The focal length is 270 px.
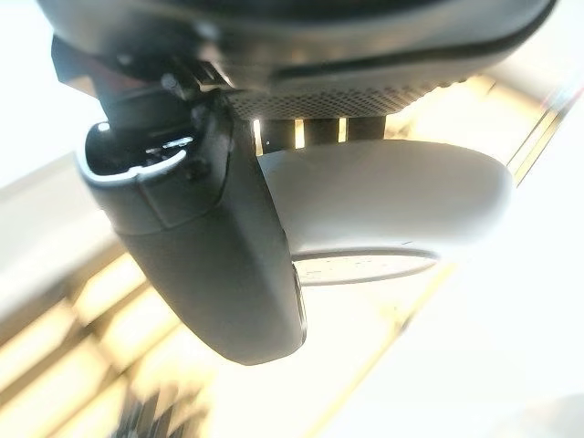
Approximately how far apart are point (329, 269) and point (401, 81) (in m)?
0.085

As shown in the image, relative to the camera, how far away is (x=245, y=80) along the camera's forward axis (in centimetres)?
6.2

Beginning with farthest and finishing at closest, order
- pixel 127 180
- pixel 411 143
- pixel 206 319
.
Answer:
pixel 411 143 > pixel 206 319 > pixel 127 180

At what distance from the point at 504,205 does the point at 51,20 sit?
13.7cm

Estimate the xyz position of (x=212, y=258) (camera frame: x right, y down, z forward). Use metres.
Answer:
(-0.018, 0.007, 0.064)

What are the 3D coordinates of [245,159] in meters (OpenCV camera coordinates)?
(-0.011, -0.016, 0.064)

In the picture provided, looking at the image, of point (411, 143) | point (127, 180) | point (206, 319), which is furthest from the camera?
point (411, 143)

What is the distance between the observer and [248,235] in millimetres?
67

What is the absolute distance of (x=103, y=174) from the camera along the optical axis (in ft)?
0.171

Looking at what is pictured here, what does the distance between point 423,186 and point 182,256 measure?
0.087 metres

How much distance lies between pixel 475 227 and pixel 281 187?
77 millimetres

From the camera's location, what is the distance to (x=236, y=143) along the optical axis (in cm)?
6.2

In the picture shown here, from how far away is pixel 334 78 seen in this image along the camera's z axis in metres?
0.064

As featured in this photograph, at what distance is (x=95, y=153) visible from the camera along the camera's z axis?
0.172 feet

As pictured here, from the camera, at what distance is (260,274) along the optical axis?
0.072m

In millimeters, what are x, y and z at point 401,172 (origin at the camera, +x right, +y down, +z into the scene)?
(41, -21, 102)

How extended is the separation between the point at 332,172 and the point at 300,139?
2.3 centimetres

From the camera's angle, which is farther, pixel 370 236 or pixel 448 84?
pixel 370 236

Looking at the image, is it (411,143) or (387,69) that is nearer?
(387,69)

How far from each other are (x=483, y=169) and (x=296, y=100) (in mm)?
79

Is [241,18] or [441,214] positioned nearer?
[241,18]

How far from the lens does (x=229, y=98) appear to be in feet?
0.213

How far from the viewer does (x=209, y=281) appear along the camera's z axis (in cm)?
6.8
